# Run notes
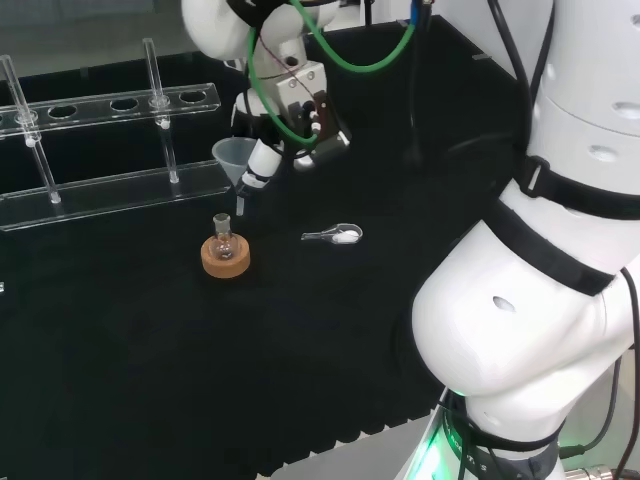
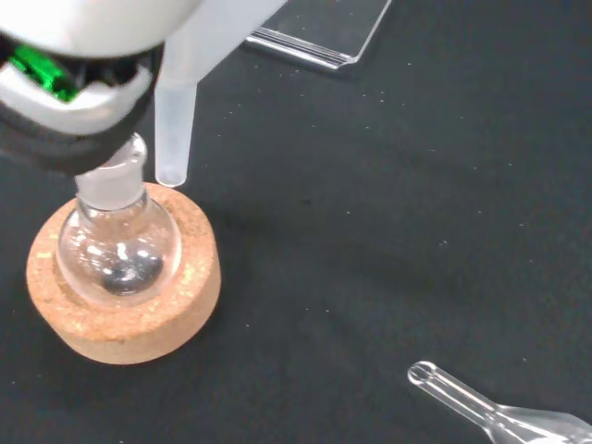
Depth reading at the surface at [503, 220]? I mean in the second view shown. 0.301 m
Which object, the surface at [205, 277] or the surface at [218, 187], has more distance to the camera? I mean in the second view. The surface at [218, 187]
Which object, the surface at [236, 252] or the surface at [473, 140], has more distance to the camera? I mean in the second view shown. The surface at [473, 140]
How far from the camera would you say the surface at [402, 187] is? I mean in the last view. 0.309 m
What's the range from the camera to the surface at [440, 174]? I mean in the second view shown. 0.315 m
